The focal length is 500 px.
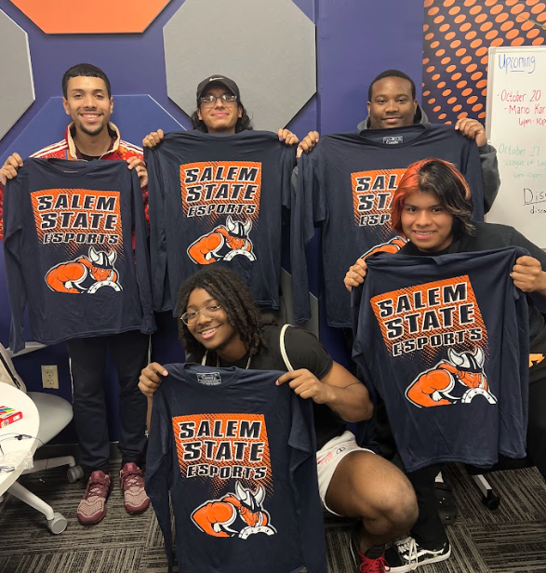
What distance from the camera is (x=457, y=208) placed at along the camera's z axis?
161cm

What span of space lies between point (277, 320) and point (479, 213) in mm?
1009

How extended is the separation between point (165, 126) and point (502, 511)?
7.84 ft

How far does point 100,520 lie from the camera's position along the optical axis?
7.35 ft

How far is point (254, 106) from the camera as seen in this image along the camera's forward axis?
8.16 feet

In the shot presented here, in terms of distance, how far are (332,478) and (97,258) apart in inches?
52.2

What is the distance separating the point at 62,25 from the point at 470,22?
203 centimetres

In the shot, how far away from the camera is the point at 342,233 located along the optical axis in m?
2.15

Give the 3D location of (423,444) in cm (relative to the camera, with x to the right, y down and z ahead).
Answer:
(53, 56, 176)

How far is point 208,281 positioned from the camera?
1661mm

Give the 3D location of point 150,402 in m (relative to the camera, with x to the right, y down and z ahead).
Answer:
(-0.40, 0.38, 1.64)

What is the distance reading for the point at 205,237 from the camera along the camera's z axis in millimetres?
2148

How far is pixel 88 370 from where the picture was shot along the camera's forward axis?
2354 millimetres

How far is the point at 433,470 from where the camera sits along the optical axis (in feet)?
6.12

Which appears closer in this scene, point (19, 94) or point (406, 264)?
point (406, 264)

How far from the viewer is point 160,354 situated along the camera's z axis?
8.94 ft

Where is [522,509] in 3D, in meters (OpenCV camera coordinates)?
(1.10, 0.98, 2.19)

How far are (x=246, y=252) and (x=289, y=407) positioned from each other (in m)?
0.86

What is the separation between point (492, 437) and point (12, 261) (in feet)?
6.67

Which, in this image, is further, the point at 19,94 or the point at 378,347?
the point at 19,94

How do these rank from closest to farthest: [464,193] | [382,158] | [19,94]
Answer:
[464,193], [382,158], [19,94]

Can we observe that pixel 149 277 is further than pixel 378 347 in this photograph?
Yes

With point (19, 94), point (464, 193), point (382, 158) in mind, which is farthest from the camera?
point (19, 94)
